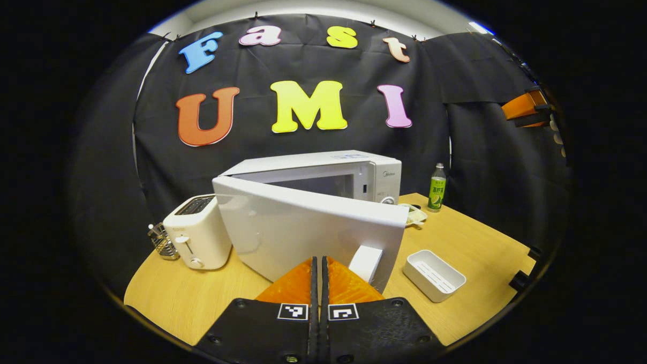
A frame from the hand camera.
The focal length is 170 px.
For the surface at x=426, y=178 and the surface at x=331, y=297, how much farther from the camera is the first? No need to be exact. 76 centimetres
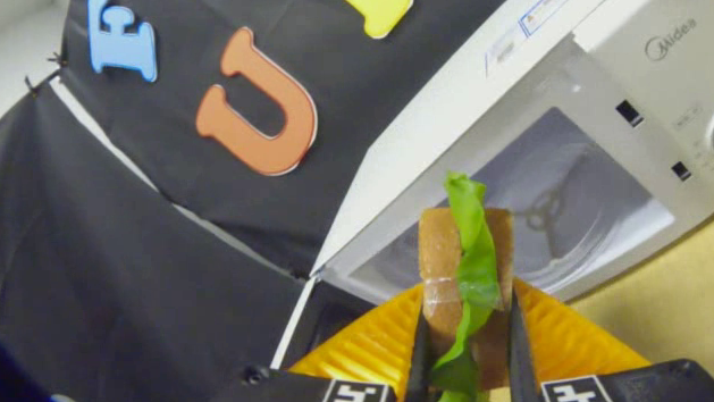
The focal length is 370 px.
For the surface at x=268, y=228 and the surface at x=387, y=7, how much farther from the camera is the first? No need to be exact. 45 centimetres
